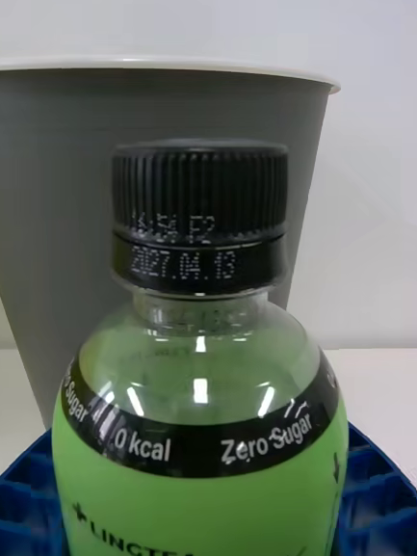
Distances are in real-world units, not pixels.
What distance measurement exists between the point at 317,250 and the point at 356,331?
0.104 m

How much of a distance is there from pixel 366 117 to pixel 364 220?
87 millimetres

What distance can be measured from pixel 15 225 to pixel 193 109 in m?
0.085

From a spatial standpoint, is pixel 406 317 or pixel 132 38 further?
pixel 406 317

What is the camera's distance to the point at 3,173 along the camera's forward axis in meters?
0.139

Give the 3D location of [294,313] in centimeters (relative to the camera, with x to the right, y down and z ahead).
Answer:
(8.6, 3.6, 38.1)

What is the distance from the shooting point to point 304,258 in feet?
1.169

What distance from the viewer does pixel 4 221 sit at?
15.3cm

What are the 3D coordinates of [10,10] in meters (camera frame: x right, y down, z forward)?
(-0.143, -0.193, 0.268)

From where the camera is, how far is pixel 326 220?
34.2cm

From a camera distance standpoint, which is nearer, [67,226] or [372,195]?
[67,226]

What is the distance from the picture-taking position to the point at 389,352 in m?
0.385

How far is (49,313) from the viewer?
169 millimetres

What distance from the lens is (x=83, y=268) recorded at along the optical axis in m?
0.151

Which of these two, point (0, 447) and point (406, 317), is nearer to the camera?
point (0, 447)

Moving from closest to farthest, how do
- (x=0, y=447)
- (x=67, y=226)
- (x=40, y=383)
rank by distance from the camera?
(x=67, y=226), (x=40, y=383), (x=0, y=447)

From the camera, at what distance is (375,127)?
1.020 feet

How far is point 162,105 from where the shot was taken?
121 millimetres

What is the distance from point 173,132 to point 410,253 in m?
0.308

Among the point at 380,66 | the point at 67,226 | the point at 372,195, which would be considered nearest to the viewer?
the point at 67,226

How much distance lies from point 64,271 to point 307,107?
0.118m

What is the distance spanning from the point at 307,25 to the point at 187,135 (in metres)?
0.220

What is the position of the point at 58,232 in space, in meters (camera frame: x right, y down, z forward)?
(-0.058, -0.018, 0.144)
